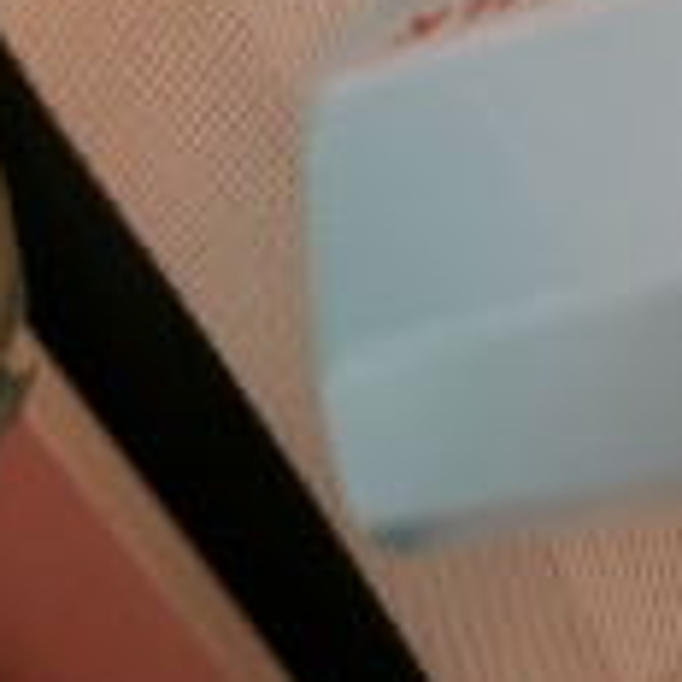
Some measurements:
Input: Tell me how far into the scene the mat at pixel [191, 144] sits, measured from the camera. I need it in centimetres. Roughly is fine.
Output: 14 cm.
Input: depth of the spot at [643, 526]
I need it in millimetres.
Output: Close to 165 mm.
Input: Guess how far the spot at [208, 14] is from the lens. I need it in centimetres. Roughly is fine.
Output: 14 cm or so.
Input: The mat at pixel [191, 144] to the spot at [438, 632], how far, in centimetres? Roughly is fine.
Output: 10 cm or so.
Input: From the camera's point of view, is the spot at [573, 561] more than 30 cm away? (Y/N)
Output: N
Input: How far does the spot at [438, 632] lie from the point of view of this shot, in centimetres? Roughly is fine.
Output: The spot at [438, 632] sits about 17 cm away.
